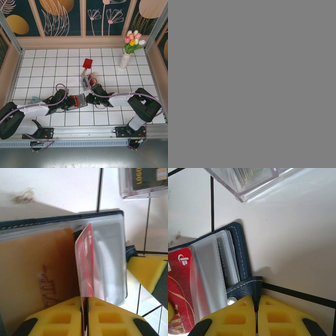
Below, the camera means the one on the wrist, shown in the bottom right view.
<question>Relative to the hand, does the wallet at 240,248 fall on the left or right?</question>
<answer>left</answer>
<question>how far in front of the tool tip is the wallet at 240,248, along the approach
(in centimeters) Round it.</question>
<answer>about 2 cm</answer>
